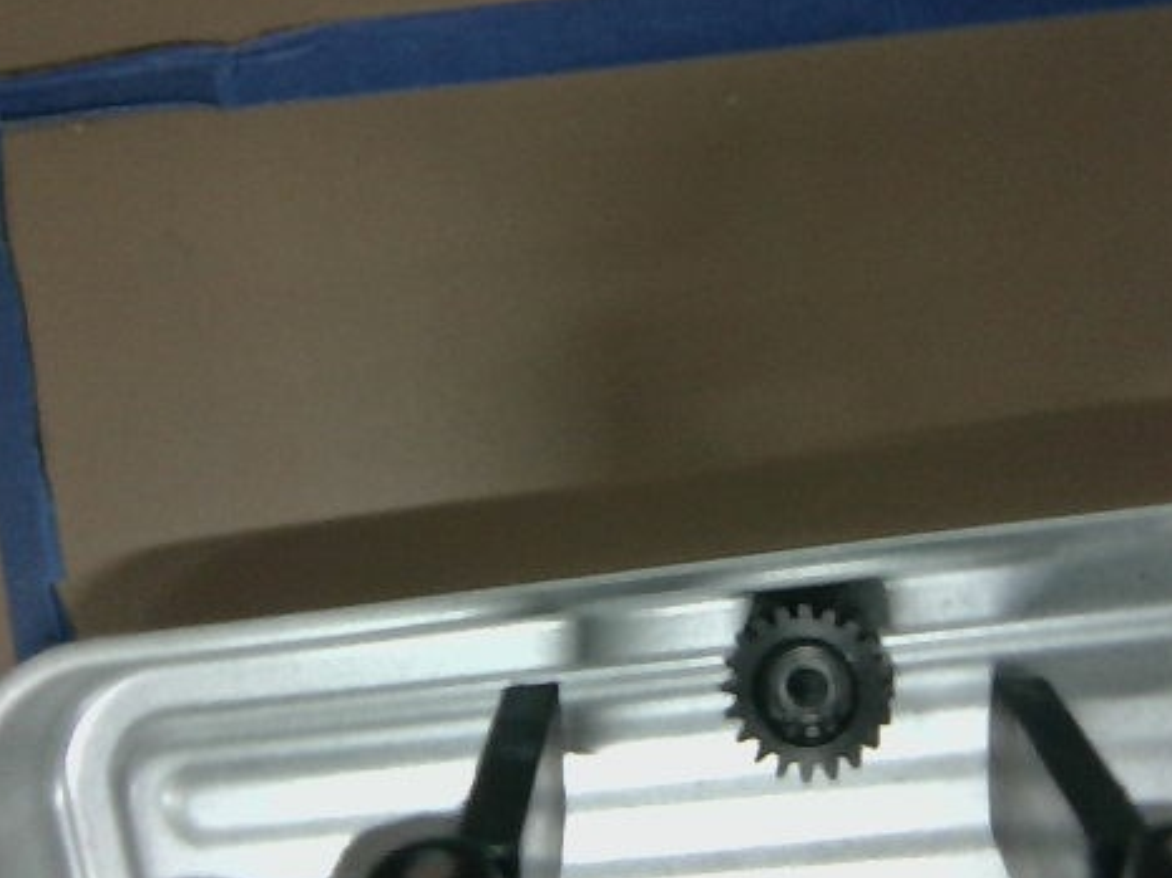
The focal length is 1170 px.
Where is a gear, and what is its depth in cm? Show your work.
Location: (813, 675)
Edges: (732, 654), (878, 727)
Apparent size = √((878 - 732)² + (727 - 654)²) = 163 px
Real size ≈ 2.0 cm
Depth = focal length · real size / apparent size = 1170 · 2.0 / 163 = 14.4 cm
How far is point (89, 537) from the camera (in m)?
0.17
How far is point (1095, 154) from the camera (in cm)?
14.8
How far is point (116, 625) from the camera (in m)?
0.17
